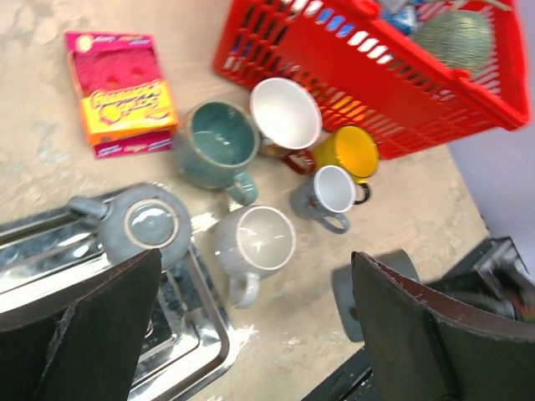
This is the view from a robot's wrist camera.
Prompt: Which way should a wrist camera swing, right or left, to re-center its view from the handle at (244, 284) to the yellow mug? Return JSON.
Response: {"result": "right"}

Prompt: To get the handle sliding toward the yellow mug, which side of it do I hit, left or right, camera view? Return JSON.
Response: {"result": "left"}

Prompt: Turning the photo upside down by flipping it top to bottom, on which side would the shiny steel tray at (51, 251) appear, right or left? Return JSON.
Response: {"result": "left"}

